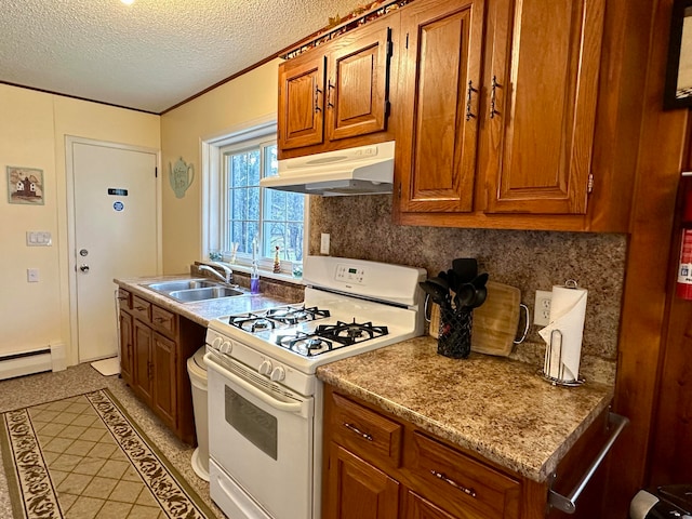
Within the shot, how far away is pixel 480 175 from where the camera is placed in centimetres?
125

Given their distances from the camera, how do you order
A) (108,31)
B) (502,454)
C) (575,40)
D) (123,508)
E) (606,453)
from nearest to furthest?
1. (502,454)
2. (575,40)
3. (606,453)
4. (123,508)
5. (108,31)

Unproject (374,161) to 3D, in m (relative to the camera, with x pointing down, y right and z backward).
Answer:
(-0.38, 0.11, -1.52)

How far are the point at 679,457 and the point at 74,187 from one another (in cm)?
432

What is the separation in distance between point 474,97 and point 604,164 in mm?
440

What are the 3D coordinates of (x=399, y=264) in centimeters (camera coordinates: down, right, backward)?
(2, 25, -185)

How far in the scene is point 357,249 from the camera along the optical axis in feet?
6.77

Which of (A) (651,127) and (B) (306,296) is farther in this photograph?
(B) (306,296)

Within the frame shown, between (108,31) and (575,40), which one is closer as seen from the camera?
(575,40)

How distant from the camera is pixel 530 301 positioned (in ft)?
4.72

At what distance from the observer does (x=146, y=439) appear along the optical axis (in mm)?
2441

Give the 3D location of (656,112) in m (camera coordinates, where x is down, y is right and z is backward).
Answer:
(-0.43, 0.92, -1.16)

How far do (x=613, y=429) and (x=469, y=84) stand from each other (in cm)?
118

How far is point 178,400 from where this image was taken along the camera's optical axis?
7.47ft

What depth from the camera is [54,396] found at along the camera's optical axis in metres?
2.99

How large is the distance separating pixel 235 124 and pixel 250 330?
6.08 ft

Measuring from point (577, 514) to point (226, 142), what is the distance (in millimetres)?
3106

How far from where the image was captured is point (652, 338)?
1.21 m

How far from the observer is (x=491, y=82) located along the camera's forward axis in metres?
1.20

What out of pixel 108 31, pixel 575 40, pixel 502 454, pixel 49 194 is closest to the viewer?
pixel 502 454

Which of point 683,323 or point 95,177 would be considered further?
point 95,177

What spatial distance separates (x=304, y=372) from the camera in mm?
1292

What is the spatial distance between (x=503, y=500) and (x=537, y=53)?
117 cm
